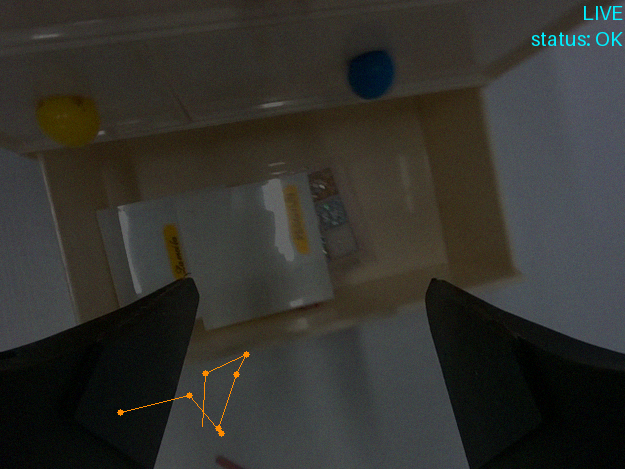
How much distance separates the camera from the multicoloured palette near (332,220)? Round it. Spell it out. twenty-six centimetres
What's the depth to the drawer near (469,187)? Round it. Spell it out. twenty-three centimetres
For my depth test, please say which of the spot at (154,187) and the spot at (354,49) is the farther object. the spot at (154,187)
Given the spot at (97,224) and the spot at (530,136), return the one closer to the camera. the spot at (97,224)
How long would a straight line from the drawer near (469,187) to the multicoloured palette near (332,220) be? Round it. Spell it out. nine centimetres
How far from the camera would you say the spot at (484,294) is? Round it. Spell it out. twenty-eight centimetres
